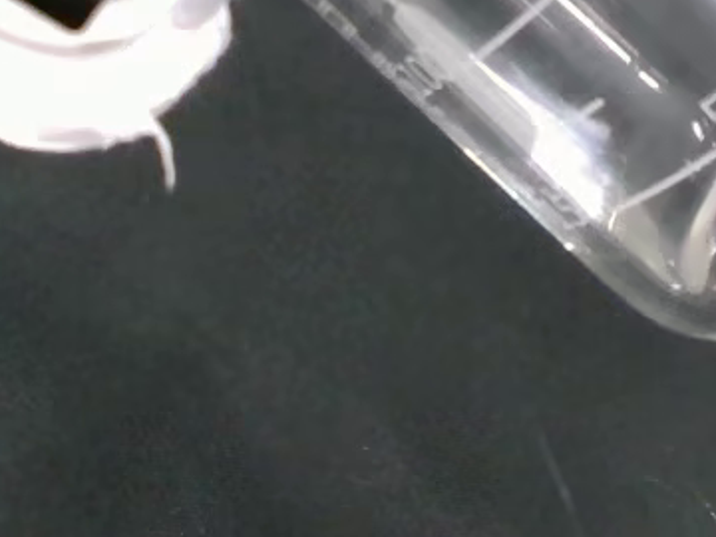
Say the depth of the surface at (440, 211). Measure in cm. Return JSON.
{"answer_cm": 25.4}

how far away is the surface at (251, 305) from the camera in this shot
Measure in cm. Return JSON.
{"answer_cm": 23.9}

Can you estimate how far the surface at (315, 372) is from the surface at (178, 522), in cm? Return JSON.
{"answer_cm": 3.8}

